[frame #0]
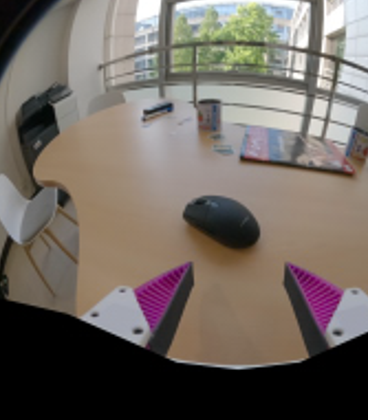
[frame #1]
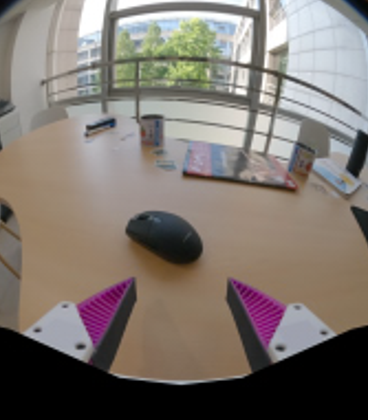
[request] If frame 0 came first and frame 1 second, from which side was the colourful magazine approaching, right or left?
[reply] Right
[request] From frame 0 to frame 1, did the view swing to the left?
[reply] No
